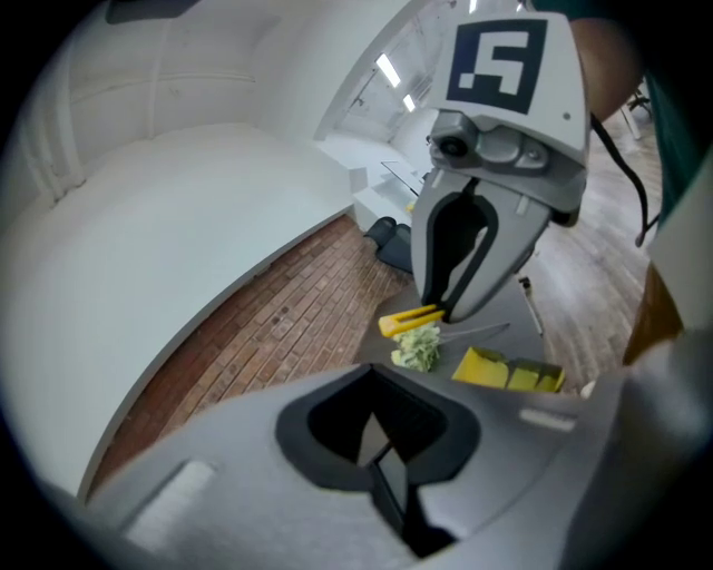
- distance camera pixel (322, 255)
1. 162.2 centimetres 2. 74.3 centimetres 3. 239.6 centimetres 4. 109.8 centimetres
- 4
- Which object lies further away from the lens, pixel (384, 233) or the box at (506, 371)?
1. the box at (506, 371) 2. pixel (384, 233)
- 2
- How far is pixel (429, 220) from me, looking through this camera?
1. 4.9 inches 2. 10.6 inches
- 1
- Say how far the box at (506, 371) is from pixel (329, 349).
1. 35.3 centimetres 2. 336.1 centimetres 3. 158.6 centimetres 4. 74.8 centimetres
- 4
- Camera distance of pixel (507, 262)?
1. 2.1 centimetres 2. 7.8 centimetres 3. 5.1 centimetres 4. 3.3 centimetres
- 2
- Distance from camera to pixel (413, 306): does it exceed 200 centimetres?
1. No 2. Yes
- 1
